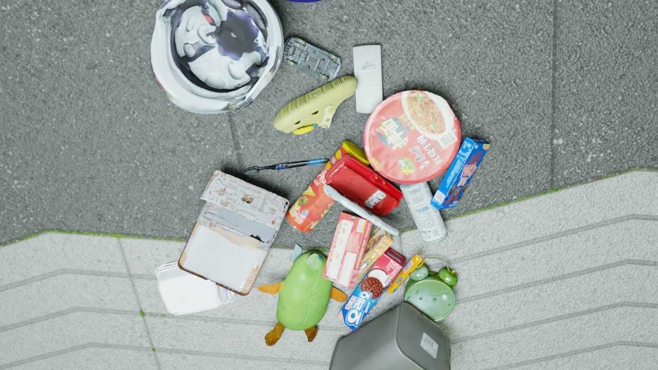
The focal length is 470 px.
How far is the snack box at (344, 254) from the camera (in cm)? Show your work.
Edge pixels: (357, 216), (337, 284)
Real span parallel to the image plane: about 15.7 cm
Span in the image = sqrt((357 - 337)^2 + (284 - 216)^2) = 71 px
Distance from the camera = focal length * real span / span in the image = 470 * 15.7 / 71 = 103.9 cm
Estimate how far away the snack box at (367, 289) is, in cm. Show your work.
Edge pixels: (397, 252), (344, 324)
Real span parallel to the image plane: about 20.7 cm
Span in the image = sqrt((397 - 344)^2 + (324 - 252)^2) = 89 px
Distance from the camera = focal length * real span / span in the image = 470 * 20.7 / 89 = 109.3 cm
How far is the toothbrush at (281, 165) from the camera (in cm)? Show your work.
Edge pixels: (244, 171), (328, 158)
Real span parallel to the image plane: about 18.5 cm
Span in the image = sqrt((328 - 244)^2 + (171 - 158)^2) = 85 px
Distance from the camera = focal length * real span / span in the image = 470 * 18.5 / 85 = 102.3 cm
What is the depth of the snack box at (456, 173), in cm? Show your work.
Edge pixels: (479, 138), (439, 209)
Real span parallel to the image plane: about 16.8 cm
Span in the image = sqrt((479 - 439)^2 + (209 - 138)^2) = 81 px
Distance from the camera = focal length * real span / span in the image = 470 * 16.8 / 81 = 97.5 cm
